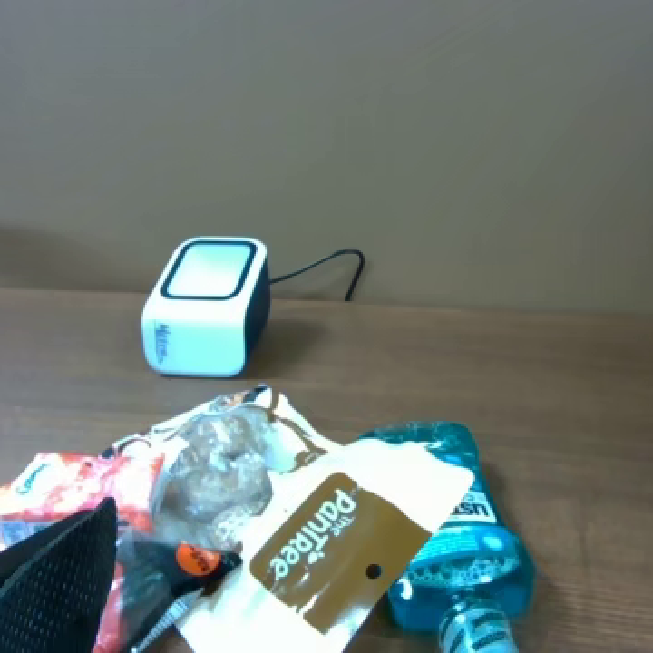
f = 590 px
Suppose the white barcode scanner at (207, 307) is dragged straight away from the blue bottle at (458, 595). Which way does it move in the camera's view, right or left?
Left.

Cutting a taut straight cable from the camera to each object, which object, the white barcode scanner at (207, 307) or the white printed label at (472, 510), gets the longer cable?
The white barcode scanner.

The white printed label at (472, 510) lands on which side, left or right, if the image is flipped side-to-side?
Left.

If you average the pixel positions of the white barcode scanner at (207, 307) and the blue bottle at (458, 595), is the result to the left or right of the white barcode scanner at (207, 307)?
Right.

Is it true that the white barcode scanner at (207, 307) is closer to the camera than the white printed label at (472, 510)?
No.

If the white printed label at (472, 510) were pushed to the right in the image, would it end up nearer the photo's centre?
No.

